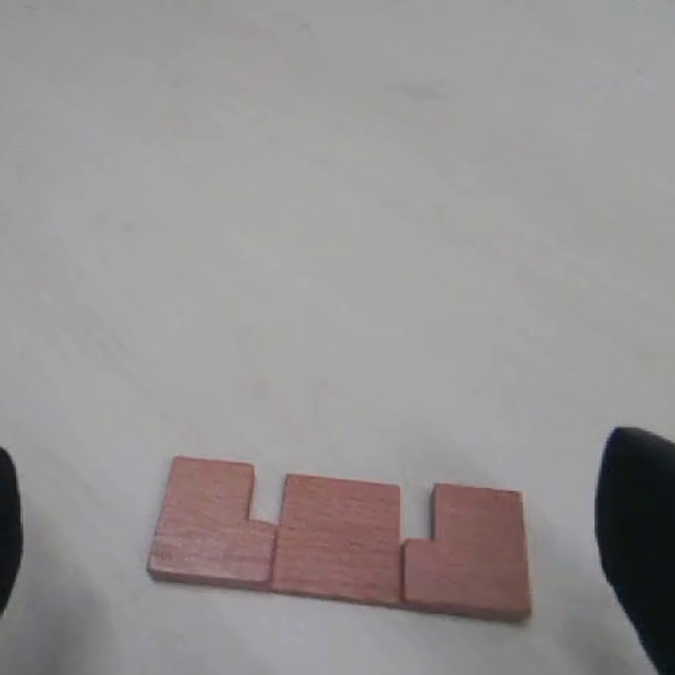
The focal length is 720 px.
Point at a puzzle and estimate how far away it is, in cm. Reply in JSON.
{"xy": [335, 547], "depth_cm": 14.7}
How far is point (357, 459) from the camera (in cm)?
16.6
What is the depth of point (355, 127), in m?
0.245
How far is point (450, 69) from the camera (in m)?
0.266
